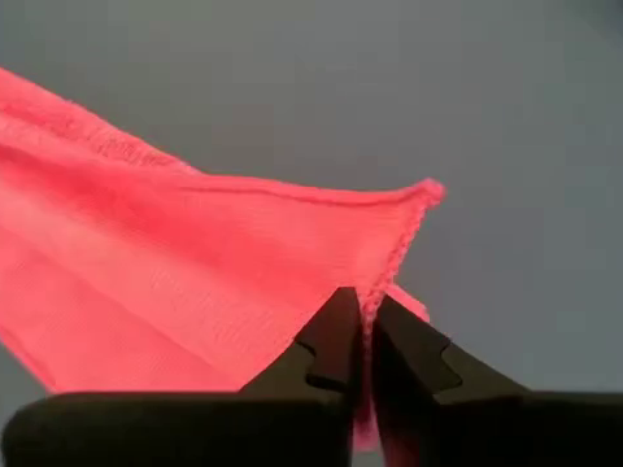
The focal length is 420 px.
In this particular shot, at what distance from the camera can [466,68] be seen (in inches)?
8.92

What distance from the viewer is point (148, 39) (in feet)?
0.860

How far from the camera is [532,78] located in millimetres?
219

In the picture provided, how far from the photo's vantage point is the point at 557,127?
0.209 metres

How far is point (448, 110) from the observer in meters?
0.221

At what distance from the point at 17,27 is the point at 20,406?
239 mm

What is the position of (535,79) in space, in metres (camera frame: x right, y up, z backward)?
(0.119, 0.082, -0.219)

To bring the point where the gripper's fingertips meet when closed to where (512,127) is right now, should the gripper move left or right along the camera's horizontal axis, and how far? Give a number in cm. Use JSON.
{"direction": "right", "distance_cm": 9.0}

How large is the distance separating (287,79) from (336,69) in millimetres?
29

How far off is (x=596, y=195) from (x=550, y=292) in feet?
0.176

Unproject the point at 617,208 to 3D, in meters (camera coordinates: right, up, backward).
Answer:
(0.143, 0.012, -0.192)

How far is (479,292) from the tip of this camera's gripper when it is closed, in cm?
10.5

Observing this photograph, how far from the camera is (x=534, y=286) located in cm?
18.8

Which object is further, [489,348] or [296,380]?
[489,348]

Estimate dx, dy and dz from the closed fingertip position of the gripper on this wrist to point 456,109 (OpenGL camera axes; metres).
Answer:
(0.064, 0.085, -0.111)

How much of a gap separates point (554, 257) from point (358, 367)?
14.5cm

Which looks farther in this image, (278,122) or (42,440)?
(278,122)

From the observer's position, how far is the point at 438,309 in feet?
0.629

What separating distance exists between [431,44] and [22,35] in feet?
0.859

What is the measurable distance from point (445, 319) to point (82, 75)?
0.255 meters

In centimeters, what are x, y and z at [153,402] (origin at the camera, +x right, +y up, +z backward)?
(-1.3, -1.4, -3.5)

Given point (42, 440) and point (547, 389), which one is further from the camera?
point (547, 389)

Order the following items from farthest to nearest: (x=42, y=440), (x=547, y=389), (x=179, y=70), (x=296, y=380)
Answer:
(x=179, y=70)
(x=547, y=389)
(x=296, y=380)
(x=42, y=440)

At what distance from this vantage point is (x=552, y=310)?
18.4cm

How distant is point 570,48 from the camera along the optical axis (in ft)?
0.724

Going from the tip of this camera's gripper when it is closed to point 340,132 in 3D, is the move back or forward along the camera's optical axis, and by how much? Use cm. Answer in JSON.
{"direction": "forward", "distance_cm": 11.7}

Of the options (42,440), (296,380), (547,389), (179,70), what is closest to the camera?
(42,440)
